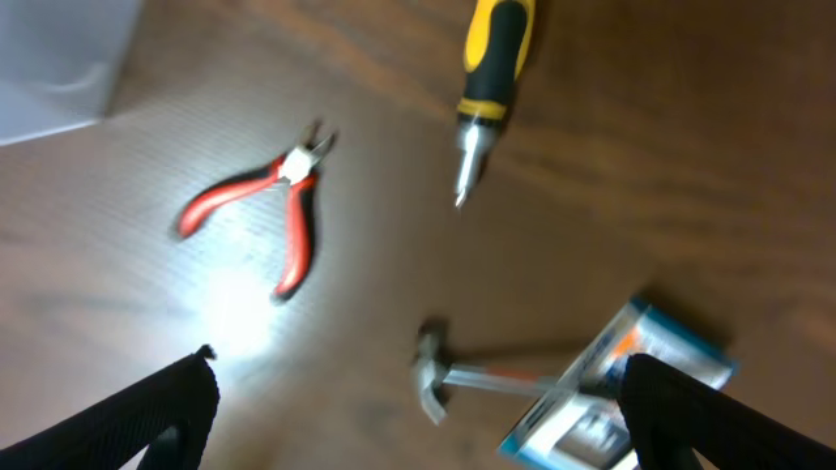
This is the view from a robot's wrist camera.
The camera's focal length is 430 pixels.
**Question:** quick check: the screwdriver at pixel (503, 59) left or right of the tool tip
**Answer:** Should be right.

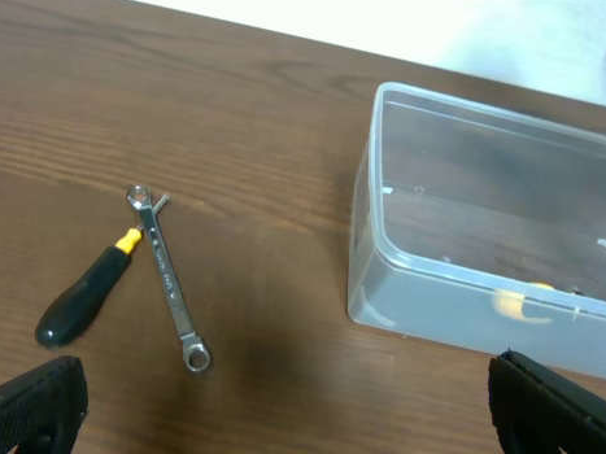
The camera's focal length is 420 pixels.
**Question:** quick check: the container at pixel (498, 177) left or right of the tool tip
**Answer:** Should be right.

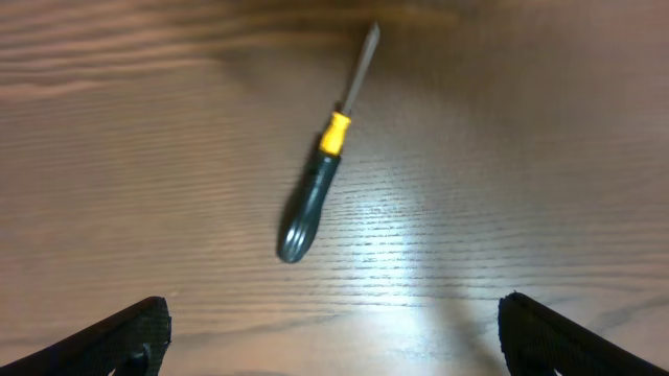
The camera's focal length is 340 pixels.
**Question:** quick check: the screwdriver at pixel (298, 234) left or right of the tool tip
**Answer:** Should be left.

